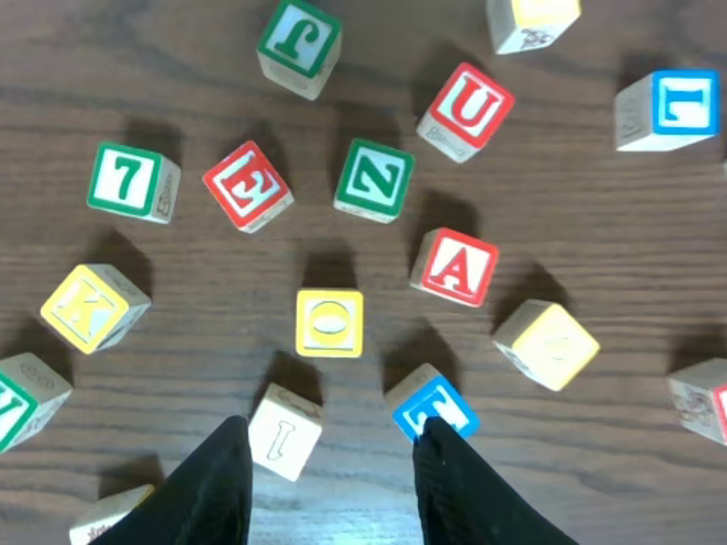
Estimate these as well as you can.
How far into the scene is pixel (x=155, y=471), counting from the camera (inches)?
9.6 inches
what is distance of pixel (x=618, y=177) to the camera
Answer in inches.
10.4 inches
depth of pixel (x=709, y=279)
Answer in inches.
10.5 inches
Find the depth of pixel (x=682, y=288). Answer in inches.
10.5 inches
How far back from the lens is pixel (x=2, y=503) (inches)?
9.4 inches
